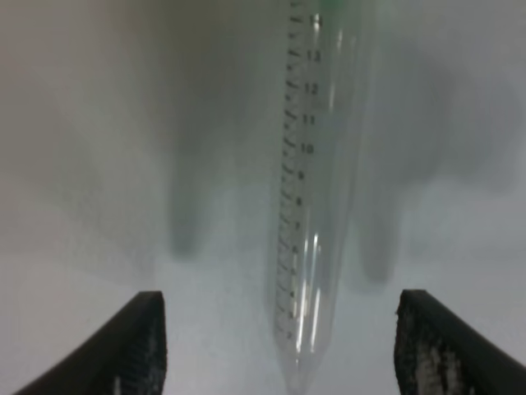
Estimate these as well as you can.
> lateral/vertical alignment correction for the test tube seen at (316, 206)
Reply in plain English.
In the wrist camera view, aligning the jaws with the test tube seen at (316, 206) takes a move of 0.012 meters to the right and 0.020 meters up.
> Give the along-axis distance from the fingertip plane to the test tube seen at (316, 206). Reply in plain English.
The approach-axis offset between the TCP and the test tube seen at (316, 206) is 0.022 meters.
